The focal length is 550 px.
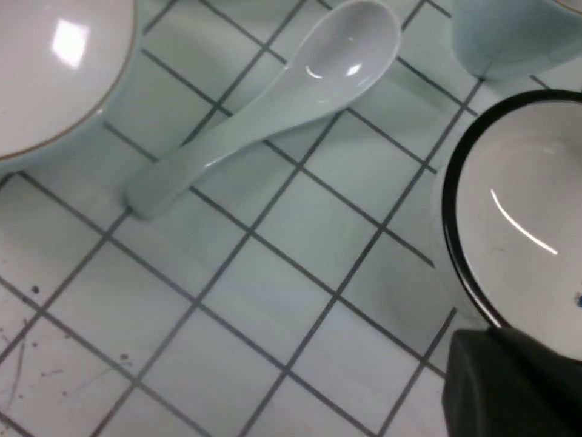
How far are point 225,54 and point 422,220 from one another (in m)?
0.12

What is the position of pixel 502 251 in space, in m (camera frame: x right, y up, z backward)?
(0.096, -0.015, -0.251)

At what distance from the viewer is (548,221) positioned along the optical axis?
0.836 ft

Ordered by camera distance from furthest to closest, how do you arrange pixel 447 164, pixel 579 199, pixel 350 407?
pixel 579 199 → pixel 350 407 → pixel 447 164

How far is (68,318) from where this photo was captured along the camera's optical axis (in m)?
0.23

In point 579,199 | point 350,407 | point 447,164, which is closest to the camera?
point 447,164

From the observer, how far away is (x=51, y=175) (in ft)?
0.78

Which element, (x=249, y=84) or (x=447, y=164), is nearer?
(x=447, y=164)

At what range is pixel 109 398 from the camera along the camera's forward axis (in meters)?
0.22

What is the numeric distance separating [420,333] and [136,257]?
0.13 m

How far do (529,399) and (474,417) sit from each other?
0.034ft

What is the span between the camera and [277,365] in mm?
234

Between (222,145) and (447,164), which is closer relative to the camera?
(447,164)

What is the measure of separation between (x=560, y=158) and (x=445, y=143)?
0.05m

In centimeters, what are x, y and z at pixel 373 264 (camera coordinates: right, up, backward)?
(3.8, -2.1, -25.3)

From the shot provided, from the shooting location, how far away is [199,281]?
23.8cm

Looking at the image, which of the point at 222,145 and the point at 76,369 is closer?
the point at 76,369

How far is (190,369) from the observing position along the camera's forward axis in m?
0.23

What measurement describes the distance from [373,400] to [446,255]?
3.00 inches

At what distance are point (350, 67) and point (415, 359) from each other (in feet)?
0.46

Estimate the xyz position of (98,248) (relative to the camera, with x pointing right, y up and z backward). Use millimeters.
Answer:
(-82, -13, -234)

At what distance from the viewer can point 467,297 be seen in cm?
20.1

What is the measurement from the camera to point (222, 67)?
10.50 inches
